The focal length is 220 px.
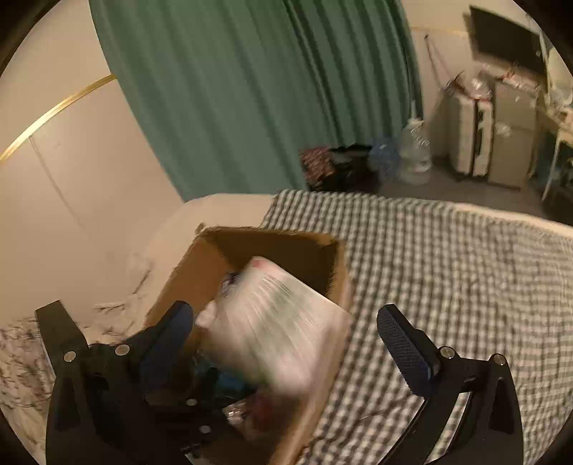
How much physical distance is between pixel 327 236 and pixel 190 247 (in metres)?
0.206

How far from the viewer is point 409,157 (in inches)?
47.49

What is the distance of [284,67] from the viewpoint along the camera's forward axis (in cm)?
124.8

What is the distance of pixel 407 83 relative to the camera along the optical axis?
1.223m

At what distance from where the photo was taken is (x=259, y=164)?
112.8 centimetres

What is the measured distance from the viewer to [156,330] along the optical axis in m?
0.075

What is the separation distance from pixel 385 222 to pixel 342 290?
218 millimetres

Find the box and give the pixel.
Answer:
(275, 322)

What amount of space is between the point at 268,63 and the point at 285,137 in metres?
0.499

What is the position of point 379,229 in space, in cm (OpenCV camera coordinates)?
(17.3, -1.9, 38.4)

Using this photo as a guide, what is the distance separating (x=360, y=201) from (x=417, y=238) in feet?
0.465

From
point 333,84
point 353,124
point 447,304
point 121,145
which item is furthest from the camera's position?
point 353,124

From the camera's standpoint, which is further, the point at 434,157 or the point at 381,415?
the point at 434,157

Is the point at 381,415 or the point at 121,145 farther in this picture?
the point at 121,145

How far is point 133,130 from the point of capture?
0.495 metres

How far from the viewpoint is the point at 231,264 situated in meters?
0.378

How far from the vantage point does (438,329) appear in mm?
245

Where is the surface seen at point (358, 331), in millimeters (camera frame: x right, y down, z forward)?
(106, 135, 293)
